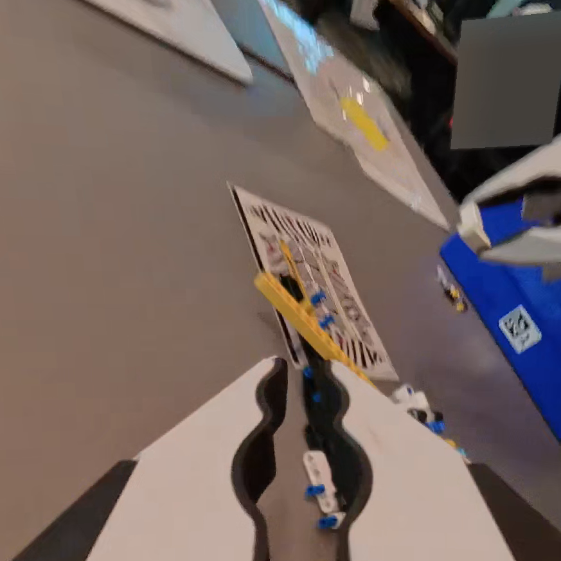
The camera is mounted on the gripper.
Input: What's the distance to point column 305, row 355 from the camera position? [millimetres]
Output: 305 mm.
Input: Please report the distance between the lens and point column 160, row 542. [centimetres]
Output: 7.2 cm.
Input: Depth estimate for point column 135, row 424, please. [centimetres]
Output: 19.9 cm.
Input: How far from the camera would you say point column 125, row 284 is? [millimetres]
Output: 251 mm.
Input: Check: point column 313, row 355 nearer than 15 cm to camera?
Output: No.
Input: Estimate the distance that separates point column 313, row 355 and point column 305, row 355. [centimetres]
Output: 1.7 cm.
